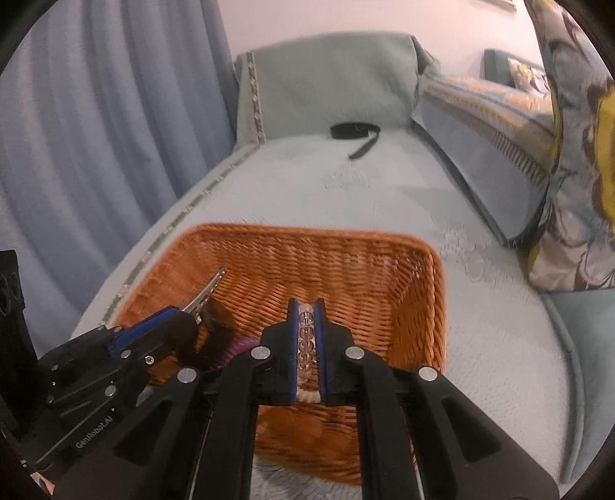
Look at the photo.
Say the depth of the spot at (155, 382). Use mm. I'd say 134 millimetres.
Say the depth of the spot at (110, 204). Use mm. I'd say 460 millimetres.
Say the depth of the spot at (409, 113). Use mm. I'd say 744 millimetres.
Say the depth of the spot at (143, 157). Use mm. I'd say 536 millimetres.
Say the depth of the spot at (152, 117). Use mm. I'd say 534 millimetres.
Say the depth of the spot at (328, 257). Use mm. I'd say 229 millimetres.
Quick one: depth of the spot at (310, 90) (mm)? I'd estimate 792 millimetres.
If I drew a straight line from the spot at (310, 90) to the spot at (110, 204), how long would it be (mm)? Around 812 millimetres, point to point.
